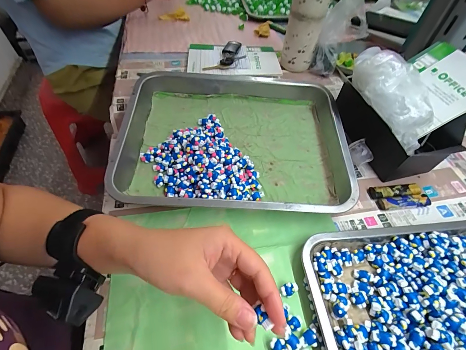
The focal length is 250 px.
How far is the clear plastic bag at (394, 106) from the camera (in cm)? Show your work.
Edges: (365, 49), (427, 128)
Actual span ≈ 15.9 cm
Apparent span = √((427 − 365)² + (128 − 49)²) = 100 px
Distance from the camera = focal length × actual span / apparent span = 250 × 15.9 / 100 = 39.8 cm
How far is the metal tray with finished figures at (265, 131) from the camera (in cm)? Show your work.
Edges: (104, 175), (358, 186)
Actual span ≈ 42.4 cm
Apparent span = √((358 − 104)² + (186 − 175)²) = 254 px
Distance from the camera = focal length × actual span / apparent span = 250 × 42.4 / 254 = 41.7 cm
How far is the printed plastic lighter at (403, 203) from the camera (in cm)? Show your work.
Edges: (376, 205), (430, 199)
Actual span ≈ 8.3 cm
Apparent span = √((430 − 376)² + (205 − 199)²) = 54 px
Distance from the camera = focal length × actual span / apparent span = 250 × 8.3 / 54 = 38.4 cm
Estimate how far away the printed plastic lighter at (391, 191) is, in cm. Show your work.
Edges: (368, 193), (421, 189)
Actual span ≈ 8.6 cm
Apparent span = √((421 − 368)² + (193 − 189)²) = 53 px
Distance from the camera = focal length × actual span / apparent span = 250 × 8.6 / 53 = 40.6 cm
